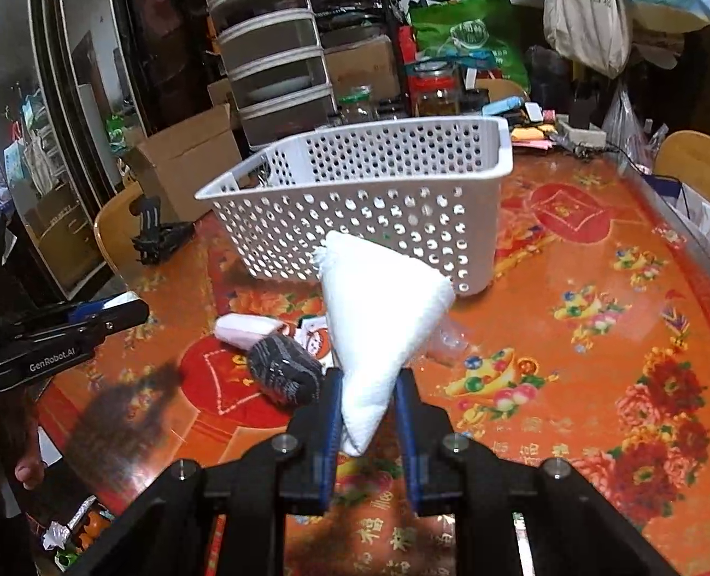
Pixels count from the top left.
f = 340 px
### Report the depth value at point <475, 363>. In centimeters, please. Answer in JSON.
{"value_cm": 24.1}

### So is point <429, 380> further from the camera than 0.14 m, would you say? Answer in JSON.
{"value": true}

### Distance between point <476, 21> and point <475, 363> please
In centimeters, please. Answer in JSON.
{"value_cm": 113.6}

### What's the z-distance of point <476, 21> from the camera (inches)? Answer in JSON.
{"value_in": 31.3}

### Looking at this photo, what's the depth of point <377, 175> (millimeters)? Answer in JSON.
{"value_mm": 449}

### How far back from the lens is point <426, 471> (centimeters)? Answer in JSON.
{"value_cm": 6.9}

